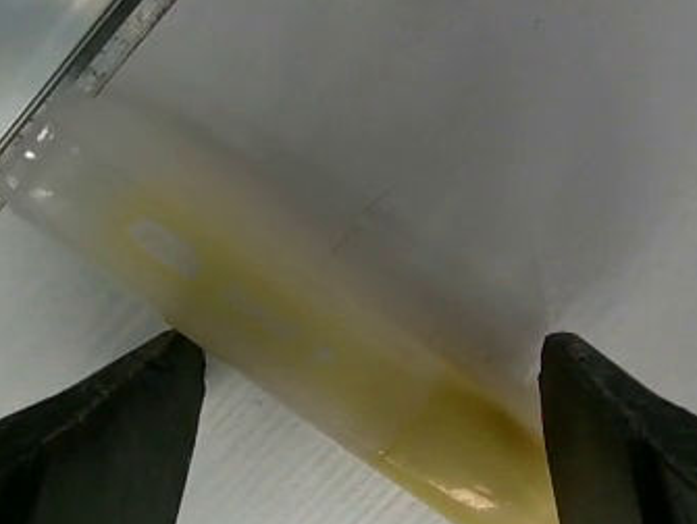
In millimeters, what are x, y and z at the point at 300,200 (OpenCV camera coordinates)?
(-8, -11, 145)

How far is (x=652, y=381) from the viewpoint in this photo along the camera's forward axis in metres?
0.159

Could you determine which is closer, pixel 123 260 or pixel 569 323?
pixel 123 260

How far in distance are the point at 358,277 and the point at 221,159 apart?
32 mm

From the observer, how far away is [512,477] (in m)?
0.142

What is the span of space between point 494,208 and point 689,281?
0.041 metres

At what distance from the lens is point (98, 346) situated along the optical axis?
153 millimetres

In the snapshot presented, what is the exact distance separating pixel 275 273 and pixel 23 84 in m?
0.062

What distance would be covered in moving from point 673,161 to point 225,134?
0.080m

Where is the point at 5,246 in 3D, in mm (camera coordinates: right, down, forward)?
(-60, -3, 147)

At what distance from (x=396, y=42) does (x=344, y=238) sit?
0.035 metres

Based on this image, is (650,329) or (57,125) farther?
(650,329)

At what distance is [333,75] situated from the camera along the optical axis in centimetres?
13.8

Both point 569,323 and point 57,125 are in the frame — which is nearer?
point 57,125

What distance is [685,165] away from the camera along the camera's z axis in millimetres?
144

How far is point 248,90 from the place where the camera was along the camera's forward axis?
13.8 cm

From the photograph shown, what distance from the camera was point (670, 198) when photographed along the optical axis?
146 millimetres

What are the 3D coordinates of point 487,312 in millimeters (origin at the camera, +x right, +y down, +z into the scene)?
(26, 10, 153)

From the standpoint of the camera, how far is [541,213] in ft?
0.481

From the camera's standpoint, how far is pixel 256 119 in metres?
0.140

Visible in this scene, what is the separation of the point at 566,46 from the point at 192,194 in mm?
68
